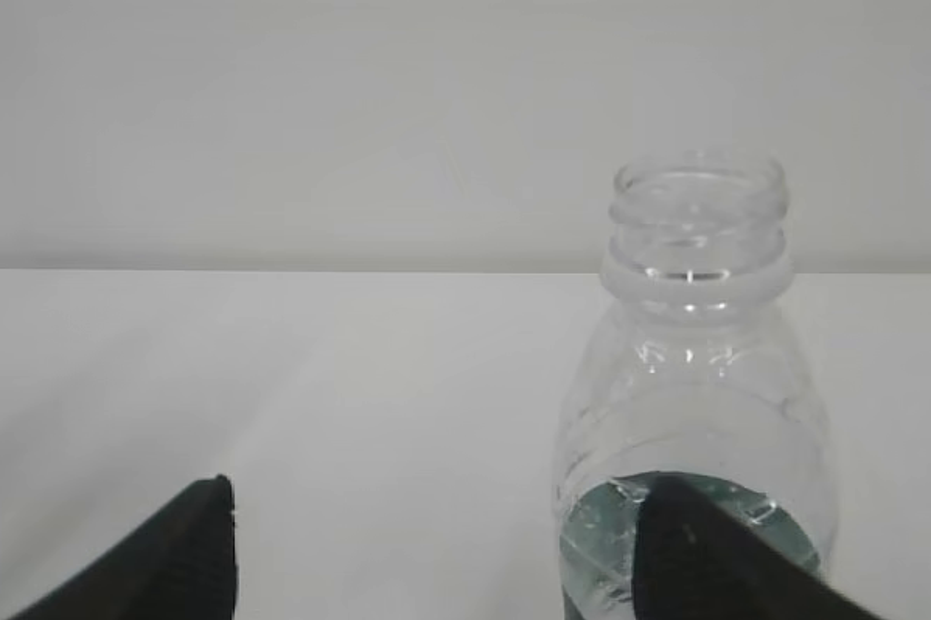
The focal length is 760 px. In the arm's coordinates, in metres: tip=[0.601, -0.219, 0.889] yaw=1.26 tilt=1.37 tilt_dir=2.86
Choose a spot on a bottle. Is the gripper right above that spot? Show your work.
Bottle: pixel (693, 389)
Where the gripper would land: below the image
Error right in the image ~ 0.109 m
Error up in the image ~ 0.189 m
Image right, in the arm's axes = (cos(yaw), sin(yaw)) = (cos(1.26), sin(1.26)) = (0.306, 0.952)
Image up, in the arm's axes = (-sin(yaw), cos(yaw)) = (-0.952, 0.306)
Move = error right * image right + error up * image up = 0.109 * (0.306, 0.952) + 0.189 * (-0.952, 0.306) = (-0.147, 0.162) m
New position = tip + move = (0.601, -0.219) + (-0.147, 0.162) = (0.454, -0.057) m
Length of the move = sqrt((-0.147)**2 + 0.162**2) = 0.219 m
Lined up (within 0.02 m)? 0.219 >= 0.02, so no
